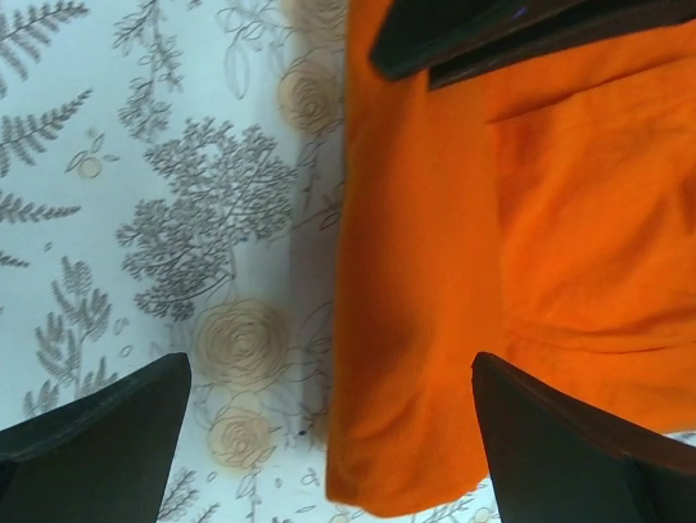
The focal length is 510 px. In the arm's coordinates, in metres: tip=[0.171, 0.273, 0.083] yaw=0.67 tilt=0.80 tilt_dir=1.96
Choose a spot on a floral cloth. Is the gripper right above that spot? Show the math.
Floral cloth: at (156, 194)
Spot straight below the gripper: (287, 326)
Gap right in the image ~ -0.052 m
Gap up in the image ~ 0.055 m
Image right, in the arm's axes = (cos(yaw), sin(yaw)) = (cos(0.67), sin(0.67)) = (0.784, 0.621)
Image up, in the arm's axes = (-sin(yaw), cos(yaw)) = (-0.621, 0.784)
Move = gap right * image right + gap up * image up = -0.052 * (0.784, 0.621) + 0.055 * (-0.621, 0.784) = (-0.075, 0.011) m
New position = tip + move = (0.171, 0.273) + (-0.075, 0.011) = (0.096, 0.284) m
Length of the move = sqrt((-0.075)**2 + 0.011**2) = 0.076 m
Lined up (within 0.02 m)? 0.076 >= 0.02, so no
